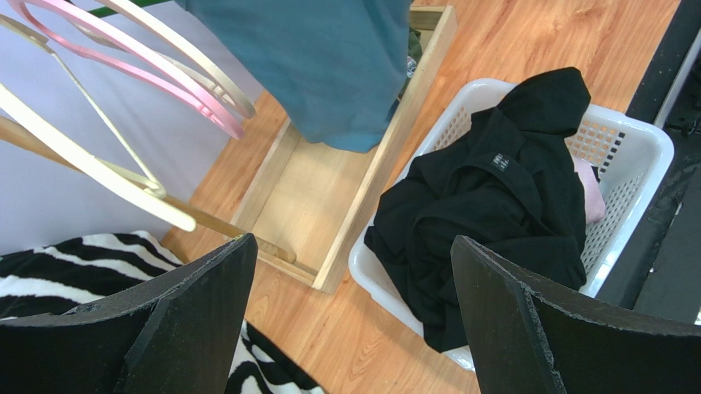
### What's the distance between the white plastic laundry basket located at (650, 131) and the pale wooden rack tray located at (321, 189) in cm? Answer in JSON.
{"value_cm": 49.1}

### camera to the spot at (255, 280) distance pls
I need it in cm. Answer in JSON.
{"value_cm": 66.0}

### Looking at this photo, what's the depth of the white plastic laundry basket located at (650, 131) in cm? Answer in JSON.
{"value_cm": 40.4}

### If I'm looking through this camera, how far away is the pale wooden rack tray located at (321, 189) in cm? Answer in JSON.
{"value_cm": 67.5}

